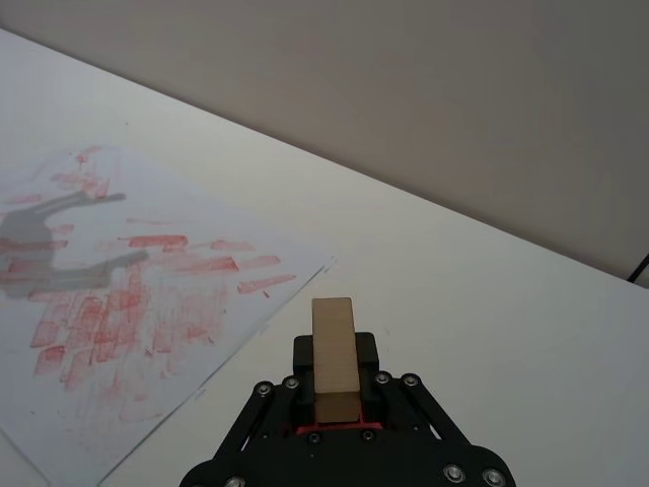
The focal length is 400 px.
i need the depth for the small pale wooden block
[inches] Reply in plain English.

The small pale wooden block is at a depth of 6.0 in.

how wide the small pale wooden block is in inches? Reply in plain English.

The estimated width of the small pale wooden block is 0.7 in.

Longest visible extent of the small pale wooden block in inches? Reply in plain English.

The longest measurement of the small pale wooden block is around 1.9 in.

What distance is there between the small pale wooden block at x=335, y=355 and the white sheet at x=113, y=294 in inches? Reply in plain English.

The actual distance between the small pale wooden block and the white sheet is close to 6.8 in.

